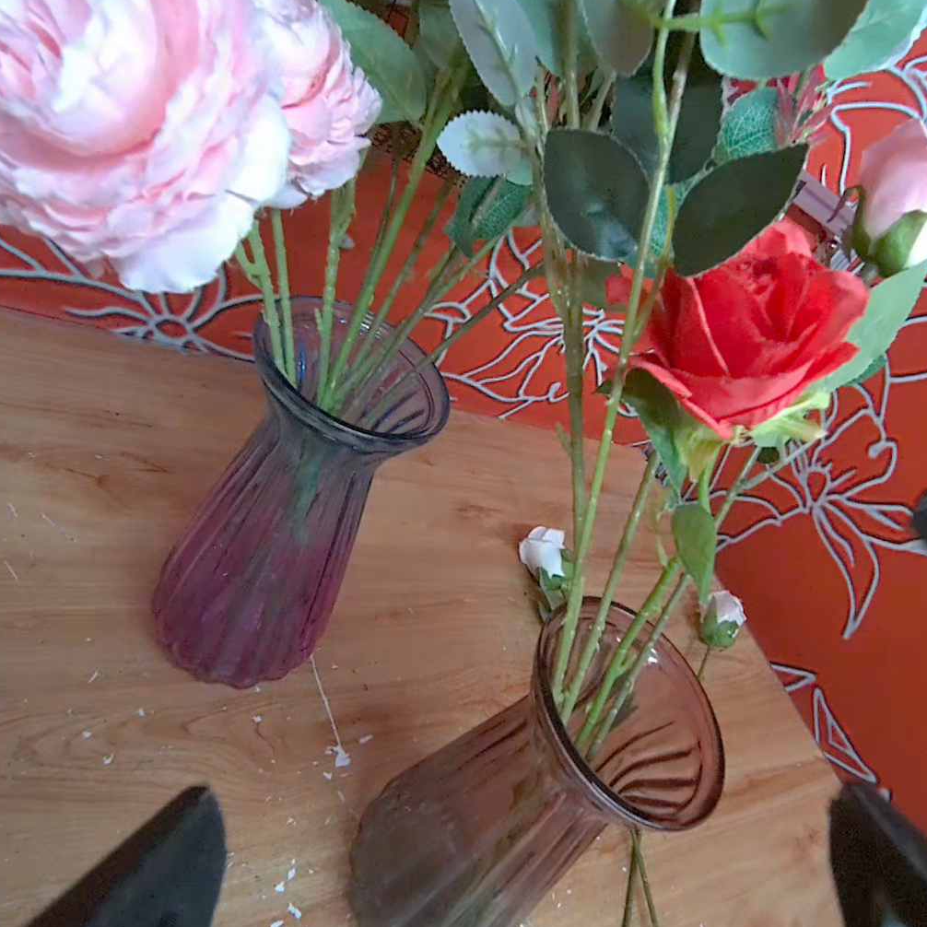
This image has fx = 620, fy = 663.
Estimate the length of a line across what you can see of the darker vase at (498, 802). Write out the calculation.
Actual size: about 22.0 cm
Edge pixels: (350, 901), (694, 674)
Size in pixels = sqrt((694 - 350)^2 + (901 - 674)^2) = 412 px
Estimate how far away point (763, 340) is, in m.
0.165
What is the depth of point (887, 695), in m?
0.719
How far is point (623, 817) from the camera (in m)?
0.225
